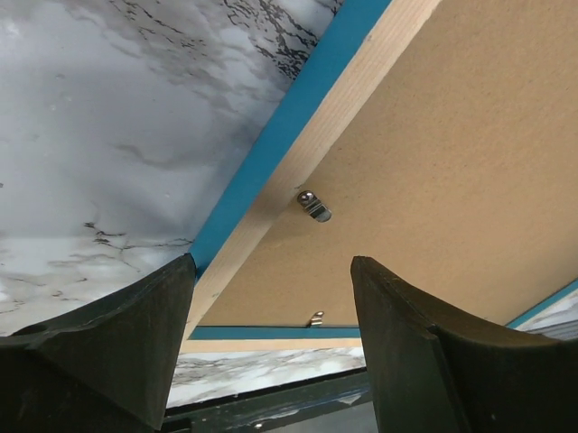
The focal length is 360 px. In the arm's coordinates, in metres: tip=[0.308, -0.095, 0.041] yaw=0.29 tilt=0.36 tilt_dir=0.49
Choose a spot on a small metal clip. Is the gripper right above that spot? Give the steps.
Small metal clip: pixel (318, 211)
Going straight down, the gripper lands at: (261, 230)
Offset right in the image: about 0.025 m
Offset up in the image: about 0.009 m
Image right, in the arm's axes = (cos(yaw), sin(yaw)) = (cos(0.29), sin(0.29)) = (0.958, 0.286)
Image up, in the arm's axes = (-sin(yaw), cos(yaw)) = (-0.286, 0.958)
Move = offset right * image right + offset up * image up = 0.025 * (0.958, 0.286) + 0.009 * (-0.286, 0.958) = (0.021, 0.016) m
New position = tip + move = (0.308, -0.095) + (0.021, 0.016) = (0.329, -0.079) m
Distance to move = sqrt(0.021^2 + 0.016^2) = 0.026 m
Lined up (within 0.02 m)? 0.026 >= 0.02, so no
